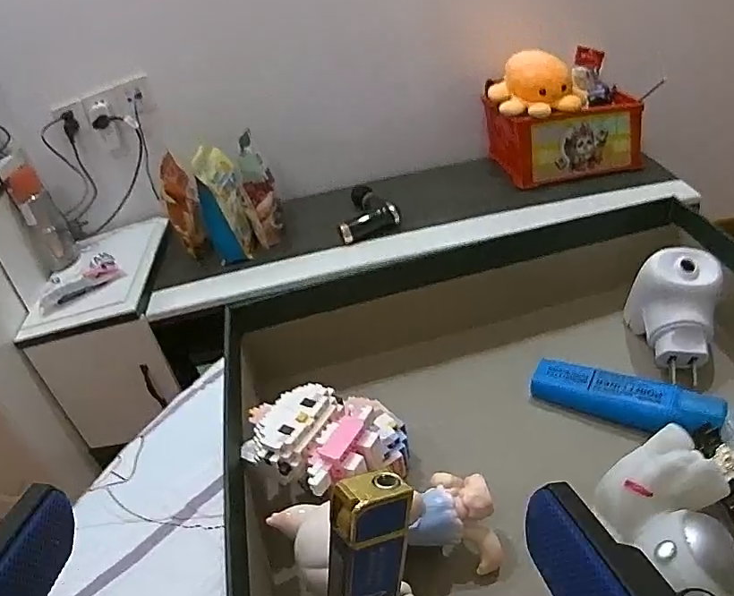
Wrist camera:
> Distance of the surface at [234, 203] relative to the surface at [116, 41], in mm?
Approx. 480 millimetres
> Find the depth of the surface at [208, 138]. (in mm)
Approx. 1197 millimetres
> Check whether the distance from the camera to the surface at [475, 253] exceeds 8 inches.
Yes
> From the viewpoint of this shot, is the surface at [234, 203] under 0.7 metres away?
No
